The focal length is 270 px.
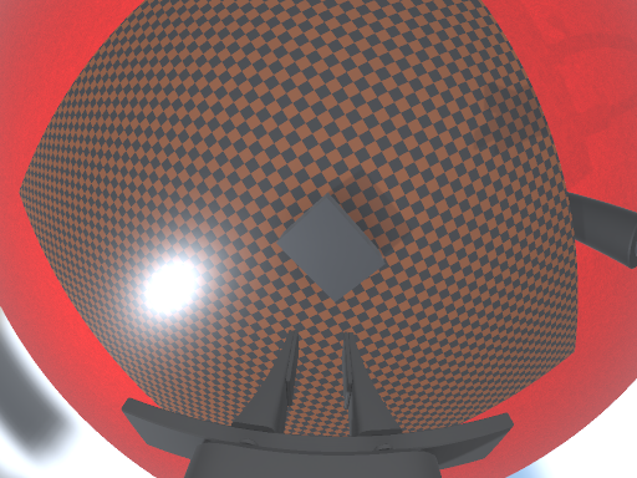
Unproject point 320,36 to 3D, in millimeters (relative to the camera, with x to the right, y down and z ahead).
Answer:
(2, -178, 187)

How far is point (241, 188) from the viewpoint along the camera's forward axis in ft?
0.765

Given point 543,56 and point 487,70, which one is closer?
point 487,70

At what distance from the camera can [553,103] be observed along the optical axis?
0.794m

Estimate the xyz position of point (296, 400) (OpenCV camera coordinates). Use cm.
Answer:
(-2.9, 21.8, 31.4)

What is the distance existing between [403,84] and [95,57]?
362 millimetres

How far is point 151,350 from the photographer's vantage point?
1.015 ft

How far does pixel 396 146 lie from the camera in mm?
214

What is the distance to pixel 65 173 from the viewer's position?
0.777 feet

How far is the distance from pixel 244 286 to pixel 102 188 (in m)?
0.213

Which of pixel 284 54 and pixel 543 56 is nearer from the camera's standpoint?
pixel 284 54

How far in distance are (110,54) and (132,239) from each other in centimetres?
23.1

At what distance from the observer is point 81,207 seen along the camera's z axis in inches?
9.83

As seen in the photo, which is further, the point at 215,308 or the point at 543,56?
the point at 543,56

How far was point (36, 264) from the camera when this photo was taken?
127.7 cm

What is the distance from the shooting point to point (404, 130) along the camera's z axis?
0.685 feet

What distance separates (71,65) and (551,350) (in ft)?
7.406
